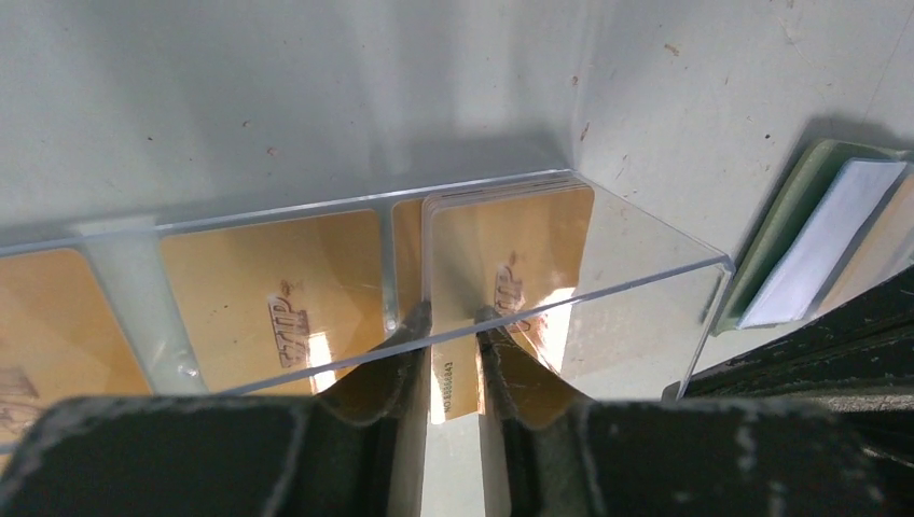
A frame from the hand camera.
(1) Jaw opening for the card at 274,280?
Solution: Around 2.1 in
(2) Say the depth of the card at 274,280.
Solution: Around 5.0 in
